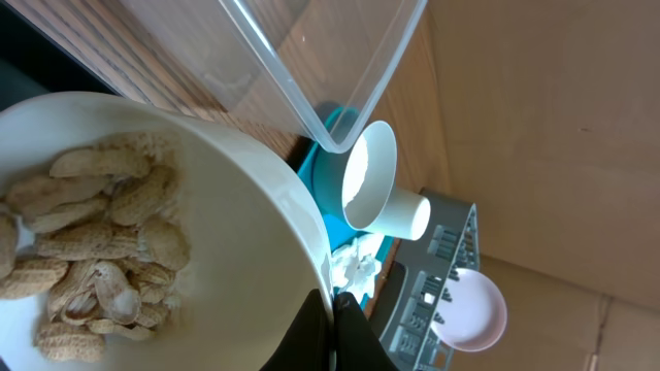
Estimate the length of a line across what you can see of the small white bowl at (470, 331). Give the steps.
Actual span ≈ 18.3 cm
Edge pixels: (459, 350), (486, 276)
Span in the image = √((486 − 459)² + (350 − 276)²) = 79 px
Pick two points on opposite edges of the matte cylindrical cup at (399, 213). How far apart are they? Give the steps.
Actual span ≈ 6.0 cm
Edge pixels: (393, 236), (406, 190)
Span in the image = √((406 − 393)² + (236 − 190)²) = 48 px
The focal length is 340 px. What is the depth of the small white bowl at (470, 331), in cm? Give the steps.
Distance = focal length × actual span / span in the image = 340 × 18.3 / 79 = 78.8 cm
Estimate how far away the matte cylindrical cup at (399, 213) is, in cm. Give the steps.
Distance = focal length × actual span / span in the image = 340 × 6.0 / 48 = 42.5 cm
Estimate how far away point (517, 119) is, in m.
0.598
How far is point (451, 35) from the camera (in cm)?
51.9
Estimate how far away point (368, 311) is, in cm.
60.4
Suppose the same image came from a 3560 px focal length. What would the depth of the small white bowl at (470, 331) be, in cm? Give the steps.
Distance = focal length × actual span / span in the image = 3560 × 18.3 / 79 = 824.7 cm
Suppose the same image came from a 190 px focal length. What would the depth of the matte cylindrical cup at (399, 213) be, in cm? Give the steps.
Distance = focal length × actual span / span in the image = 190 × 6.0 / 48 = 23.8 cm
